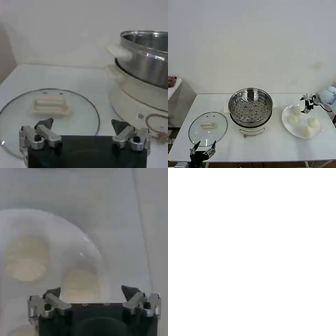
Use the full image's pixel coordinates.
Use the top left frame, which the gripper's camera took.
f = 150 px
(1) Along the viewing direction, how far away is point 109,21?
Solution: About 634 mm from the camera.
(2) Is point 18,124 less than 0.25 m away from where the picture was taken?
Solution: Nope.
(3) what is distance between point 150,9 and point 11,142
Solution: roughly 666 mm
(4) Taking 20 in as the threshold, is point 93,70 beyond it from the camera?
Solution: Yep.
